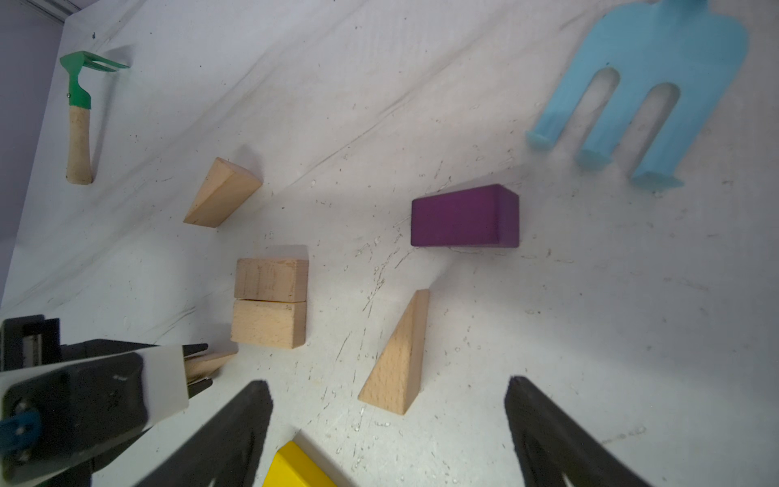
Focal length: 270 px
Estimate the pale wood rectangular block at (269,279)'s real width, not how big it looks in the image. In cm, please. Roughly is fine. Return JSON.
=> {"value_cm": 3}
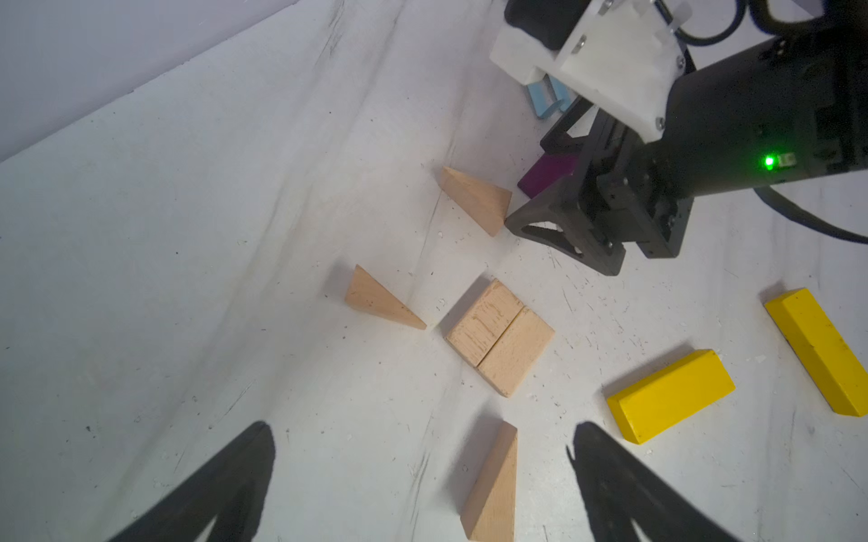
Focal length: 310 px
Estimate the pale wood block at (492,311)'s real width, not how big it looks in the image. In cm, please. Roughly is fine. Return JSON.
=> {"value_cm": 3}
